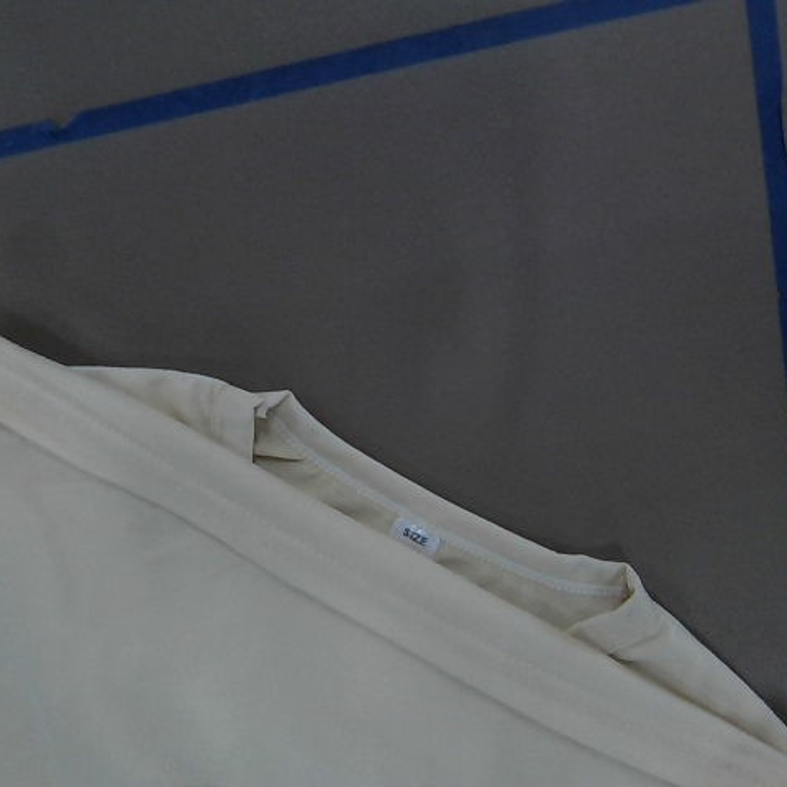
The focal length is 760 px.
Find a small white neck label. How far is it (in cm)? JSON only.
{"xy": [407, 532], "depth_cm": 31.0}
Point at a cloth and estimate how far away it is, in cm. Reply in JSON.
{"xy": [138, 577], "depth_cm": 32.2}
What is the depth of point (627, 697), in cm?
30.8
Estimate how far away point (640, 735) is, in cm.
31.0
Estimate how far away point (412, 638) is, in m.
0.315
